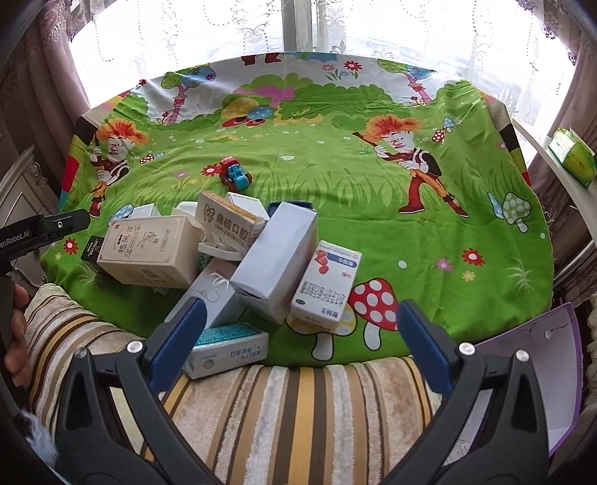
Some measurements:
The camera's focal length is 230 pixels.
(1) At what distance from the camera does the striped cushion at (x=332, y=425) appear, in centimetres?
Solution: Approx. 9.9cm
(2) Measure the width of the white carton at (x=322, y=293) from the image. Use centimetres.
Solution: Approx. 3.9cm
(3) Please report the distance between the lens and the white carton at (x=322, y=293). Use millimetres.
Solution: Approx. 176mm
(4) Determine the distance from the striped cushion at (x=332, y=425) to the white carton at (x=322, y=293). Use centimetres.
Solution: Approx. 10.1cm
